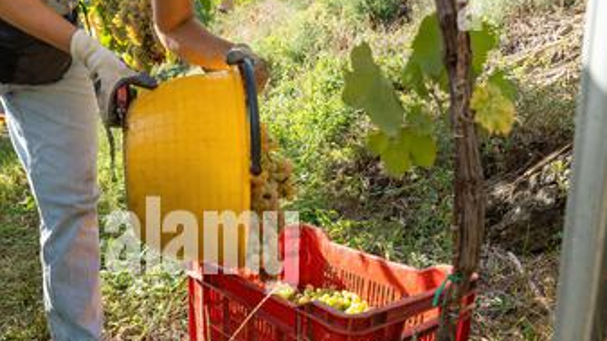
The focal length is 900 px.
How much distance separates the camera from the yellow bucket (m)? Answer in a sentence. It's about 1.64 metres away.
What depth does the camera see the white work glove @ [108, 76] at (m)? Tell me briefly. Depth: 1.73 metres.
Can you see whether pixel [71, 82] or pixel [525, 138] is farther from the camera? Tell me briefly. pixel [525, 138]
